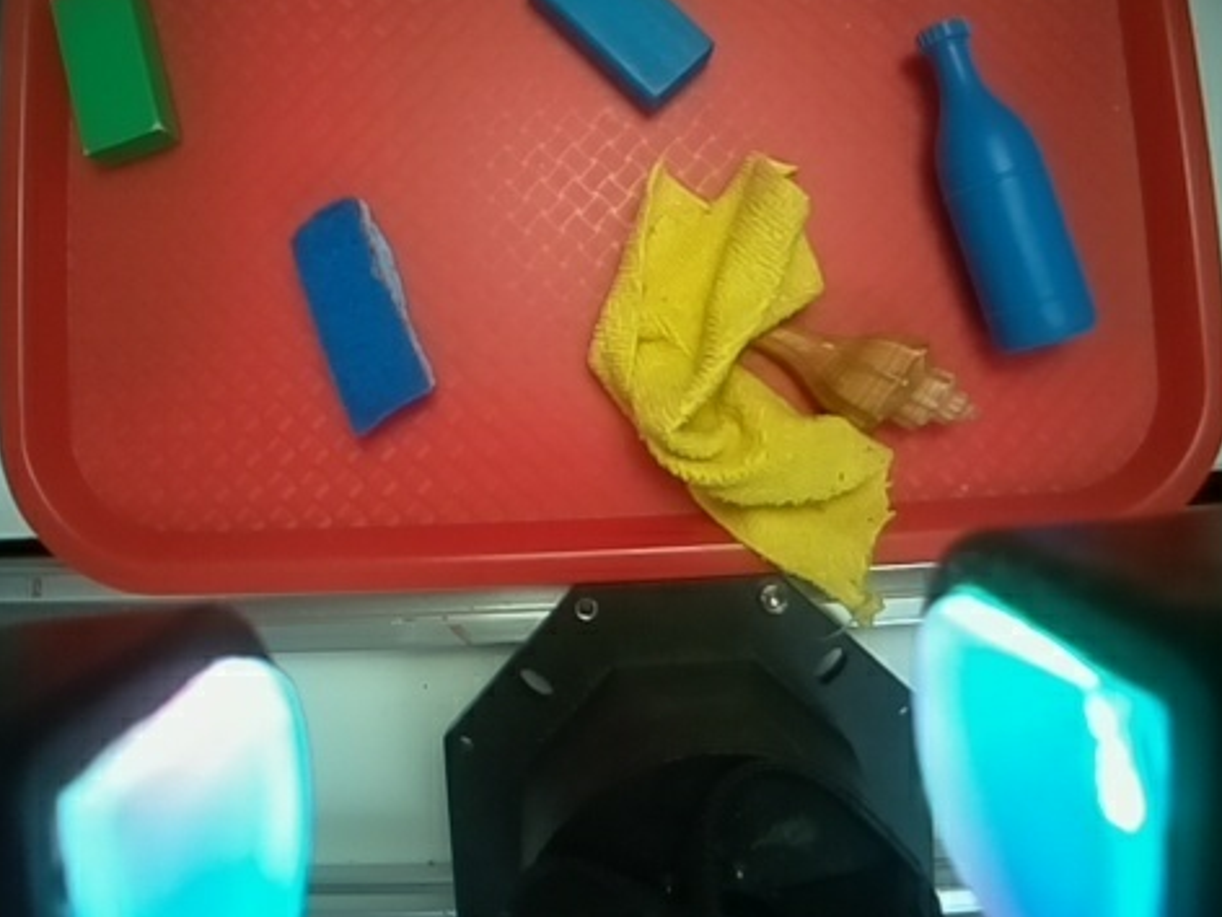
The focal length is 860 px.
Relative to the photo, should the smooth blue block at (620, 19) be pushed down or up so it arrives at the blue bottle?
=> Down.
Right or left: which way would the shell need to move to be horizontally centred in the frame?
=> Left.
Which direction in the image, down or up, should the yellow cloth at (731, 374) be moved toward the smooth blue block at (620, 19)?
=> Up.
